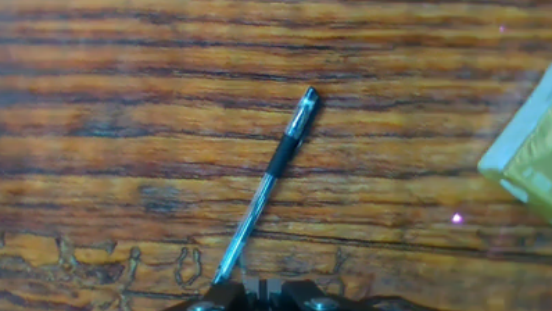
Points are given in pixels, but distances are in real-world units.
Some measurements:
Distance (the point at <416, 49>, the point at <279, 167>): 122 mm.
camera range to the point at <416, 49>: 420 mm.
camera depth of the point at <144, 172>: 427 mm.
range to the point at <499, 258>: 428 mm.
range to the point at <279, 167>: 421 mm.
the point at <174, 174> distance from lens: 427 mm.
